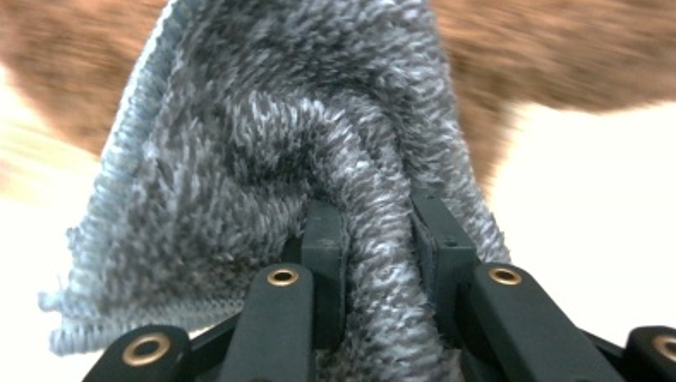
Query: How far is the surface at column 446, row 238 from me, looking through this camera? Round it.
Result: The camera sees the surface at column 446, row 238 at a depth of 3 inches.
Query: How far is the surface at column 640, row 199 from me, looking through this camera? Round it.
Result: The camera sees the surface at column 640, row 199 at a depth of 9 inches.
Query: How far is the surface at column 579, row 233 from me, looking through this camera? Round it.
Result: The camera sees the surface at column 579, row 233 at a depth of 8 inches.
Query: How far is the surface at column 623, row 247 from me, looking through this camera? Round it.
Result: The camera sees the surface at column 623, row 247 at a depth of 8 inches.
